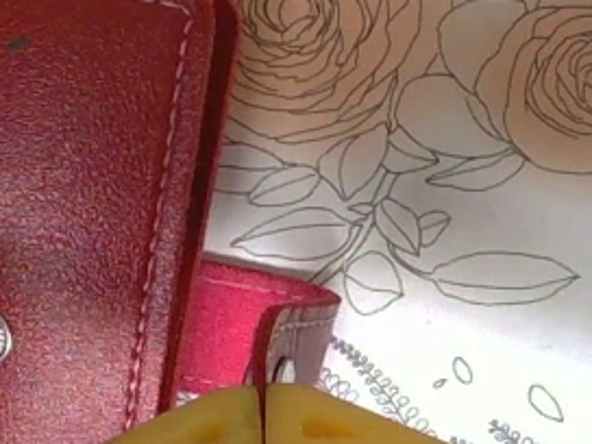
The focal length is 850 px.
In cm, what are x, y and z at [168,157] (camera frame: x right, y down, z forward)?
(-1.6, -0.8, 10.8)

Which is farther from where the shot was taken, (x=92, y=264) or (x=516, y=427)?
(x=516, y=427)

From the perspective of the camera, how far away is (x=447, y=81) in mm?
121

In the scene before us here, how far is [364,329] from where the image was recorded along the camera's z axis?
133mm

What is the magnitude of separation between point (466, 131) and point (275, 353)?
0.041 metres

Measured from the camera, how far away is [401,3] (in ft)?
0.389

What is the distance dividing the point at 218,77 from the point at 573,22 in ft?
0.164

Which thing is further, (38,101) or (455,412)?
(455,412)

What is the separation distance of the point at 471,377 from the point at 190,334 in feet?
0.140

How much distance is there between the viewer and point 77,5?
102 millimetres

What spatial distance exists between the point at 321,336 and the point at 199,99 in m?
0.043

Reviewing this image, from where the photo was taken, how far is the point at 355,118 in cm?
12.4

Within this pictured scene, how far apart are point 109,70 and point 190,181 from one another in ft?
0.058

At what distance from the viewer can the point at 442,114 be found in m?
0.123

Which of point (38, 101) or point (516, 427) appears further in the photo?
point (516, 427)

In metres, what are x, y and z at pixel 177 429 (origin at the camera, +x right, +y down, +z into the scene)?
(-0.011, 0.019, 0.083)

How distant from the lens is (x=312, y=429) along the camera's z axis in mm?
85

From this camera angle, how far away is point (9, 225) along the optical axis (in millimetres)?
111

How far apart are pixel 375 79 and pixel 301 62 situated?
1.1 centimetres

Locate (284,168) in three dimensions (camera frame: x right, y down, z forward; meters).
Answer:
(-0.002, -0.008, 0.126)

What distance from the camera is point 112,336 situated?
115 millimetres
